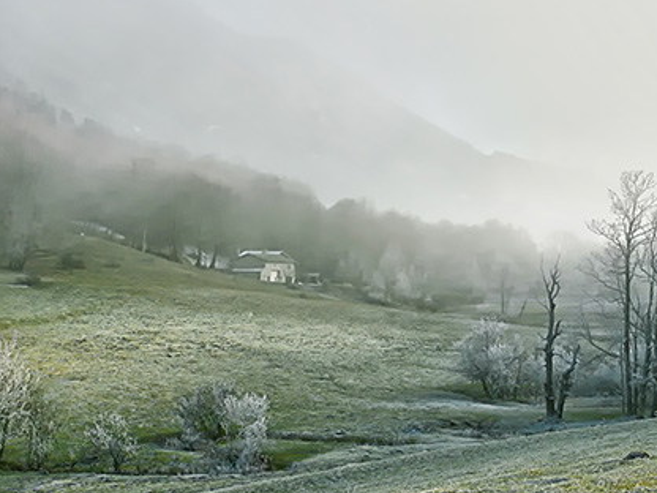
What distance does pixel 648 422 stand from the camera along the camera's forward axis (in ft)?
139

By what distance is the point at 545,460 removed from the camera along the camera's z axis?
1172 inches

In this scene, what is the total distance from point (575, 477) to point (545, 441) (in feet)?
57.5

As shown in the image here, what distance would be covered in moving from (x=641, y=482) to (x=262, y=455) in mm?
36725

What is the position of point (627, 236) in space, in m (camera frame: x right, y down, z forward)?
(26.99, -0.90, 67.90)

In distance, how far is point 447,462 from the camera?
35.3 metres

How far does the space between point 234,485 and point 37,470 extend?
2025 cm

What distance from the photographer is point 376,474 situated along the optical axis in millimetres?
34851

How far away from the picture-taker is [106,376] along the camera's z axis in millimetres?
76074

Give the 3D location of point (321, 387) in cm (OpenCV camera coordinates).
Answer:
(-65, 1439, 7893)

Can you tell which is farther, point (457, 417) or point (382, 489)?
point (457, 417)

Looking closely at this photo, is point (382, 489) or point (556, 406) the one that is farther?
point (556, 406)

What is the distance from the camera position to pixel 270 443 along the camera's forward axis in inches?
2292

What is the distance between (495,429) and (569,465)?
3803 cm

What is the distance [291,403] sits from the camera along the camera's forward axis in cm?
7160

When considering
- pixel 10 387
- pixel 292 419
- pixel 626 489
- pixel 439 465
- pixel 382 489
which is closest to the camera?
pixel 626 489

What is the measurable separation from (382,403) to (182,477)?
3203 cm

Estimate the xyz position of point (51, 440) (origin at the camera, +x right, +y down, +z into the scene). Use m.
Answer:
(-19.29, 13.48, 55.07)

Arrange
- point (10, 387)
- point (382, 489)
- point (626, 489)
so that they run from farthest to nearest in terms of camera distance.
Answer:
point (10, 387) > point (382, 489) > point (626, 489)

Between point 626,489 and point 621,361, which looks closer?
point 626,489

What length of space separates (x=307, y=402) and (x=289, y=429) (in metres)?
8.76

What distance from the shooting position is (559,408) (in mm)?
65787

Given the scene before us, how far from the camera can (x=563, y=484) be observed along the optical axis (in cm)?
2190
